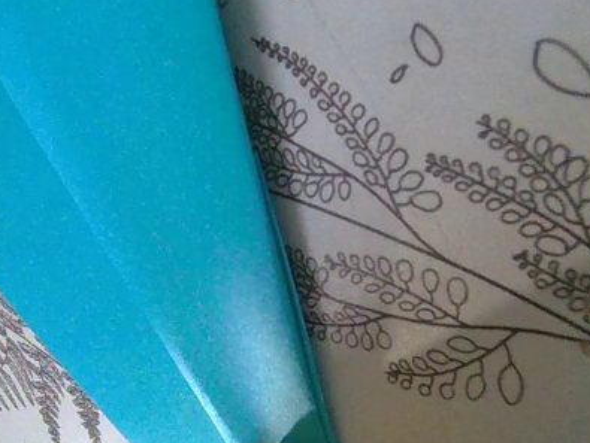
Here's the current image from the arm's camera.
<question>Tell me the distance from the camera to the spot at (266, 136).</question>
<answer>7.4 centimetres</answer>
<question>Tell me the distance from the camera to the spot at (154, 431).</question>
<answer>10.5 centimetres</answer>
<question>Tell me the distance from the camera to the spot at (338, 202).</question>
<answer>7.1 centimetres</answer>
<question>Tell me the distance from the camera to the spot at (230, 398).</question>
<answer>8.9 centimetres</answer>
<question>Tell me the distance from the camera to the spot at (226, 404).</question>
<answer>9.0 centimetres</answer>
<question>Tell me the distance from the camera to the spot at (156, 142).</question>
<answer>8.2 centimetres</answer>
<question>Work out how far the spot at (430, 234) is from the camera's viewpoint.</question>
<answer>6.5 centimetres</answer>
